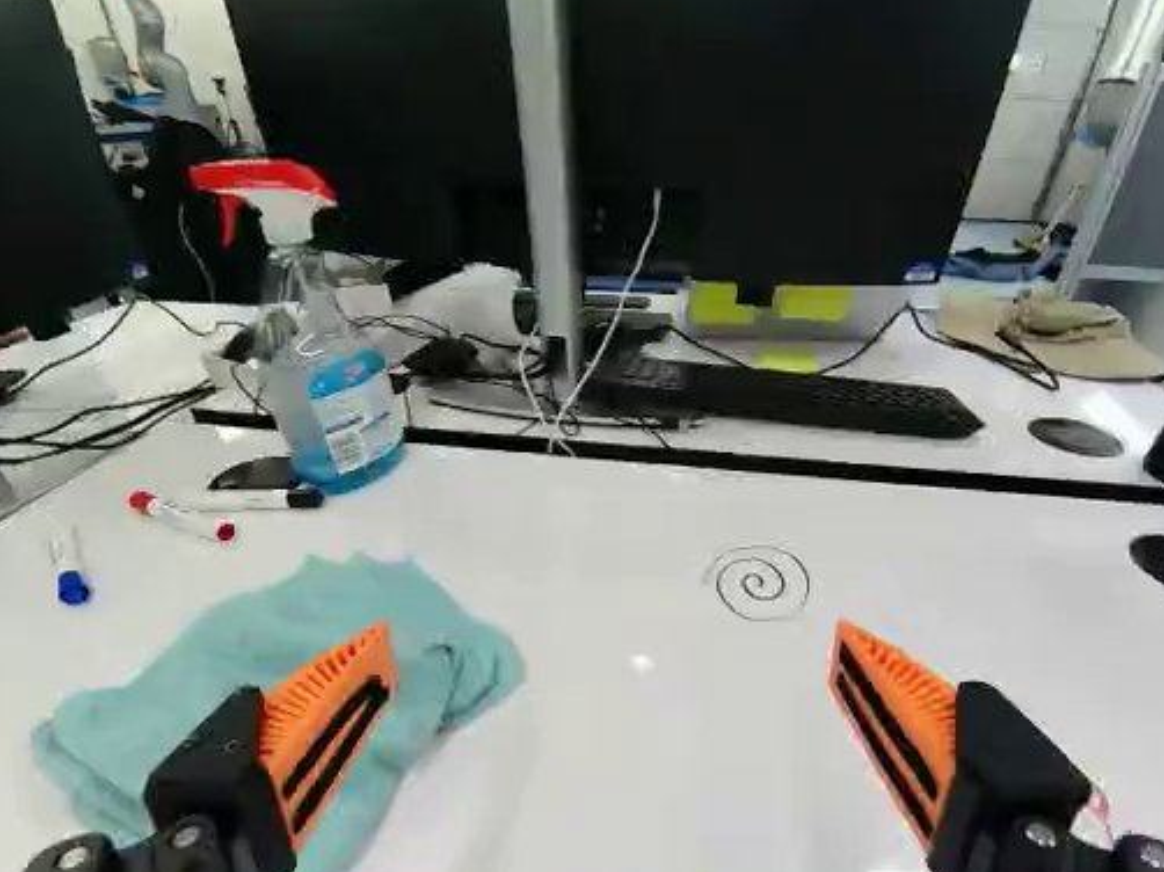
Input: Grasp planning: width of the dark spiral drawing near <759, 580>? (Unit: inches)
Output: 2.9 in
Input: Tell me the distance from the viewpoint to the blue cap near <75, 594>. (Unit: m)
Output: 0.396 m
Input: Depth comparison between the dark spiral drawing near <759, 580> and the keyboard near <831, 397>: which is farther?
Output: the keyboard
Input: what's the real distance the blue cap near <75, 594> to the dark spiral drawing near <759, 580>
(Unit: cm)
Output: 50.6 cm
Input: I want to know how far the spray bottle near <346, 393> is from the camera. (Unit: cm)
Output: 48.4 cm
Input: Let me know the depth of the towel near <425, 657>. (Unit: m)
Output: 0.302 m
